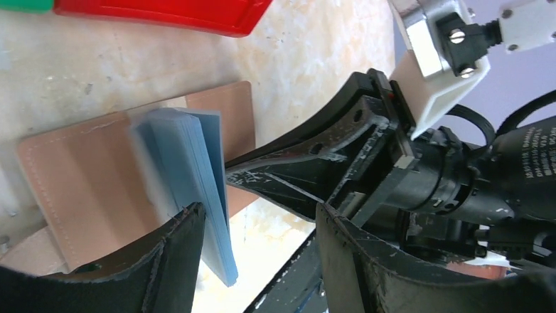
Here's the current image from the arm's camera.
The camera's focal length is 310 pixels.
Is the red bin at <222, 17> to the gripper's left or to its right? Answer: Left
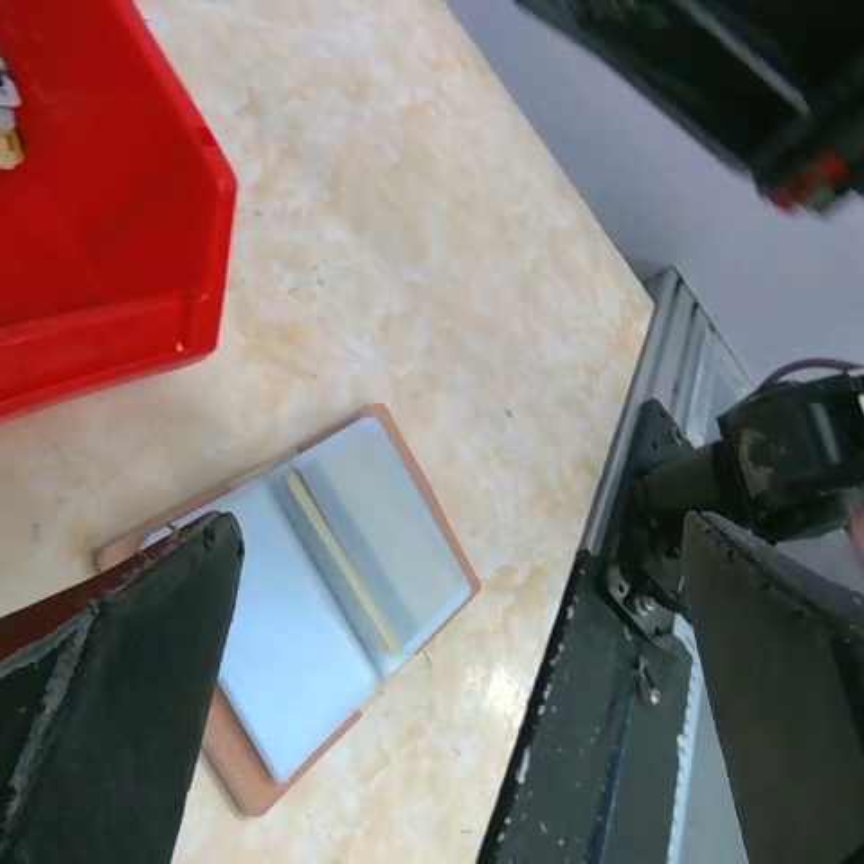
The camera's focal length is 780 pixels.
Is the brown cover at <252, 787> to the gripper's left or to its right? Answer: Left
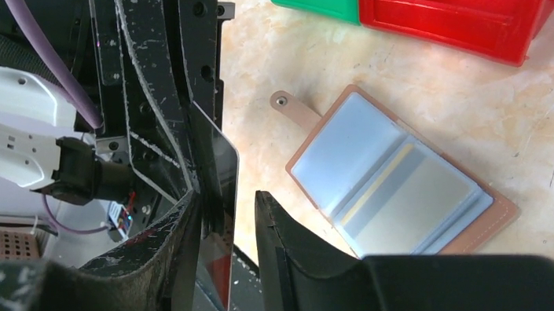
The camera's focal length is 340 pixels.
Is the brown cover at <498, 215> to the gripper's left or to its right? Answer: Right
